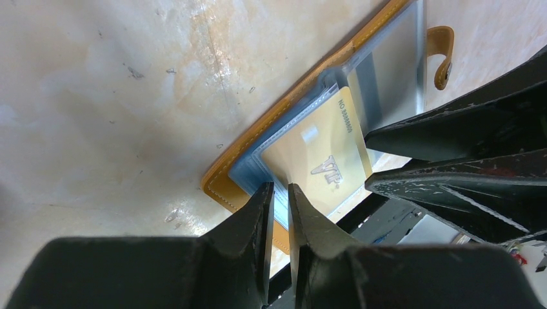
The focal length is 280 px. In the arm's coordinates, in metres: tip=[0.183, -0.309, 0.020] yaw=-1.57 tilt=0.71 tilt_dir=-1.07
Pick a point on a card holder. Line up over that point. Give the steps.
Card holder: pixel (219, 187)
Spot straight below the gripper: (278, 190)
Error right in the image: about -0.030 m
Error up in the image: about 0.013 m
Image right, in the arm's axes = (cos(yaw), sin(yaw)) = (cos(-1.57), sin(-1.57)) = (0.001, -1.000)
Image up, in the arm's axes = (-sin(yaw), cos(yaw)) = (1.000, 0.001)
Move = error right * image right + error up * image up = -0.030 * (0.001, -1.000) + 0.013 * (1.000, 0.001) = (0.013, 0.030) m
Goal = tip + move = (0.183, -0.309) + (0.013, 0.030) = (0.196, -0.279) m
Distance to move = sqrt(0.013^2 + 0.030^2) = 0.033 m
Lined up to begin with (within 0.02 m)? 0.033 >= 0.02, so no
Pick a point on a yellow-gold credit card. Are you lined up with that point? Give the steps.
Yellow-gold credit card: pixel (316, 158)
Spot straight below the gripper: (278, 190)
Error right in the image: about 0.023 m
Error up in the image: about 0.015 m
Image right, in the arm's axes = (cos(yaw), sin(yaw)) = (cos(-1.57), sin(-1.57)) = (0.001, -1.000)
Image up, in the arm's axes = (-sin(yaw), cos(yaw)) = (1.000, 0.001)
Move = error right * image right + error up * image up = 0.023 * (0.001, -1.000) + 0.015 * (1.000, 0.001) = (0.015, -0.023) m
Goal = tip + move = (0.183, -0.309) + (0.015, -0.023) = (0.198, -0.332) m
Distance to move = sqrt(0.015^2 + (-0.023)^2) = 0.027 m
Lined up (within 0.02 m)? 0.027 >= 0.02, so no
